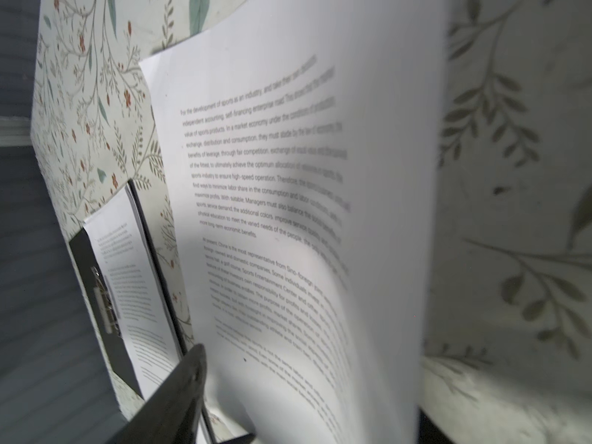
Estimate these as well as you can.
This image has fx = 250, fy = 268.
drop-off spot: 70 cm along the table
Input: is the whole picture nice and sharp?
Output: no, it's a bit blurry in places
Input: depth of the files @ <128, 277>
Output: 31.2 cm
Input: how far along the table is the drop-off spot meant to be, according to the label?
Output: the label puts it at 70 cm along the table.
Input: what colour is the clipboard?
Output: the clipboard looks black.
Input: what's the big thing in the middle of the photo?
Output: a sheet of printed paper
